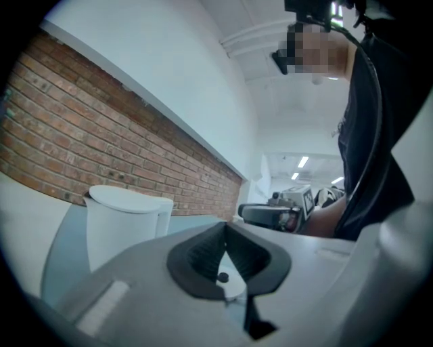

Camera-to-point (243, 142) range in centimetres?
Approx. 152.8cm.

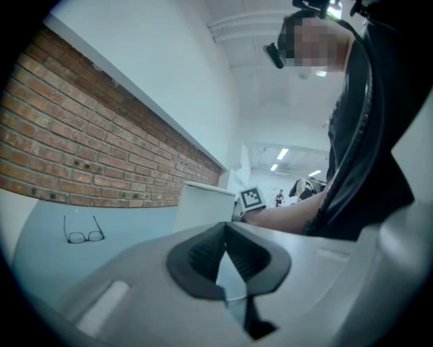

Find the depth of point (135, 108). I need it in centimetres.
Approx. 47.0cm.

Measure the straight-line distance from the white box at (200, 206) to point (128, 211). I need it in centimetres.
Approx. 62.7cm.

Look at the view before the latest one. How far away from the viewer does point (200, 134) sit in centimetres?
Approx. 75.6cm.

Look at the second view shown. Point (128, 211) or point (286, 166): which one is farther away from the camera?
Point (286, 166).

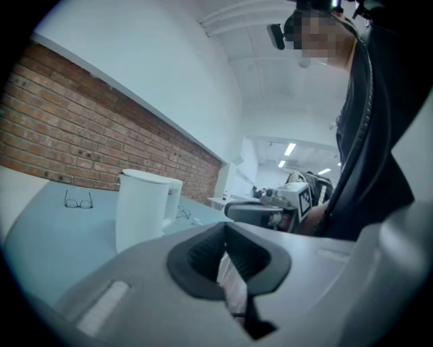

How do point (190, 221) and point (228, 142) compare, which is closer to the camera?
Point (190, 221).

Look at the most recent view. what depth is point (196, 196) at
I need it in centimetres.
Approx. 146.7cm.

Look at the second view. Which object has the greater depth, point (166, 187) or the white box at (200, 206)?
Point (166, 187).

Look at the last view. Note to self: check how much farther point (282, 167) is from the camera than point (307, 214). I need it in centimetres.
Approx. 469.7cm.

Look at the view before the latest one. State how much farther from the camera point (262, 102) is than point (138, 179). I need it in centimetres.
Approx. 152.7cm.

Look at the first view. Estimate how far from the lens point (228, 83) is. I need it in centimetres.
Approx. 102.3cm.

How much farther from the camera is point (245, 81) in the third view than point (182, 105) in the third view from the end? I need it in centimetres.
105.5cm.

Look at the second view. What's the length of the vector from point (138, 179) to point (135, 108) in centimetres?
Approx. 46.4cm.

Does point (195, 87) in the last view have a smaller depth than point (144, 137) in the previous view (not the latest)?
No.

